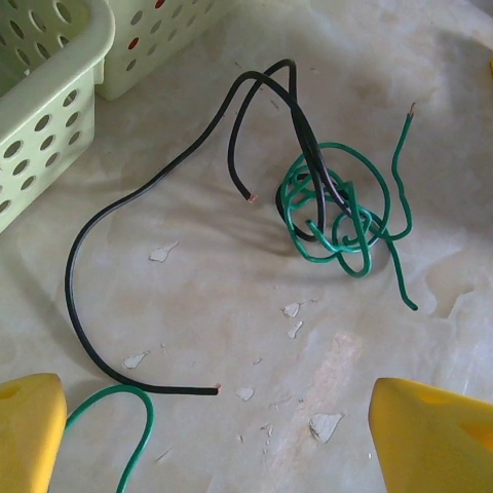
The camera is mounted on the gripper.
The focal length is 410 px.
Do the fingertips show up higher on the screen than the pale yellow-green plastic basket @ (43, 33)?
no
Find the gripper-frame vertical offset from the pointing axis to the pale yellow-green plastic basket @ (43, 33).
8.0 cm up
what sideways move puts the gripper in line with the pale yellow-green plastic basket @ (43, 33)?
7.0 cm to the left
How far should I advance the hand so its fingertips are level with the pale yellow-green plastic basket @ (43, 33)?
11.3 cm
